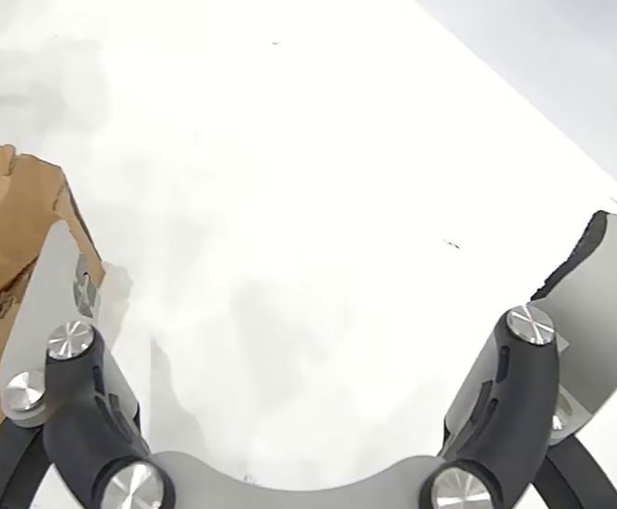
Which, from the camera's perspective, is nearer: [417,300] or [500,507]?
[500,507]

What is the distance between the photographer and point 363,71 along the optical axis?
0.307 m

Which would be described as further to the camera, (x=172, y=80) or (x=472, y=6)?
(x=472, y=6)

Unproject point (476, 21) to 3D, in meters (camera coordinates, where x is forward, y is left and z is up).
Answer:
(1.415, -0.543, 0.760)

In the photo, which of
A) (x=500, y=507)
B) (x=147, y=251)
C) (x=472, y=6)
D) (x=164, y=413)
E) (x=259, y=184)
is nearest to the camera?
(x=500, y=507)

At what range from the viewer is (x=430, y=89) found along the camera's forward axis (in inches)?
12.36

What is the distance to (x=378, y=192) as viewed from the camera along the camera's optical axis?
271mm

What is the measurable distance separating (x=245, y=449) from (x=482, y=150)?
23.0cm

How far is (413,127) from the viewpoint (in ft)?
0.973

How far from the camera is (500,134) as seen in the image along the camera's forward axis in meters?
0.311

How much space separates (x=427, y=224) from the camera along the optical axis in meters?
0.270

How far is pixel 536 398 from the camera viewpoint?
0.233ft

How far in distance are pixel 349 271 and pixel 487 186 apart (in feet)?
0.383

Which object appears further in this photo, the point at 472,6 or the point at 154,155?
the point at 472,6

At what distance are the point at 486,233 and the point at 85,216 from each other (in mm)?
226

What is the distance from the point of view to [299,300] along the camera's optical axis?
23.7cm

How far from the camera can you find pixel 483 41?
1380 mm

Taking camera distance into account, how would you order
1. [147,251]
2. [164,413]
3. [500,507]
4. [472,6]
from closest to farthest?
[500,507] → [164,413] → [147,251] → [472,6]

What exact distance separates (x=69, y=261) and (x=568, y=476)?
11.1 cm

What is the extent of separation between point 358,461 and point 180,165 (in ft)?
0.571

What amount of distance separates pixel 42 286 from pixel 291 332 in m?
0.141

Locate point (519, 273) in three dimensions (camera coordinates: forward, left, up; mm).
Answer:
(271, -123, -15)

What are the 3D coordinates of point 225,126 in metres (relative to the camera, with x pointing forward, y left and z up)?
(0.266, 0.054, 0.073)
